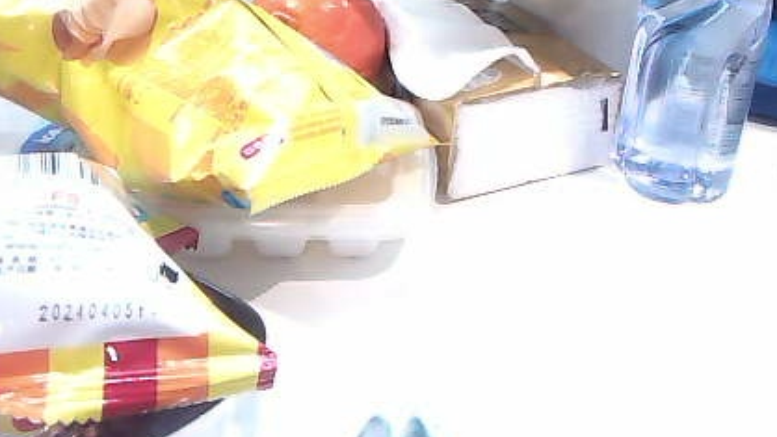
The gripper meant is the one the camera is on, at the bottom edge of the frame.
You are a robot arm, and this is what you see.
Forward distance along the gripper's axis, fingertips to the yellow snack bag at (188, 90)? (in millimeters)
Projected onto the approach axis, the distance from the fingertips to the yellow snack bag at (188, 90) comes to 203 millimeters.
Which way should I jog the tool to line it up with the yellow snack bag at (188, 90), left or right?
The side of the gripper that the yellow snack bag at (188, 90) is on is the left.
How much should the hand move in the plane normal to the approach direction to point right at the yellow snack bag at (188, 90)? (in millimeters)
Aligning the claw with the yellow snack bag at (188, 90) in the gripper frame takes 99 millimeters to the left and 77 millimeters down.
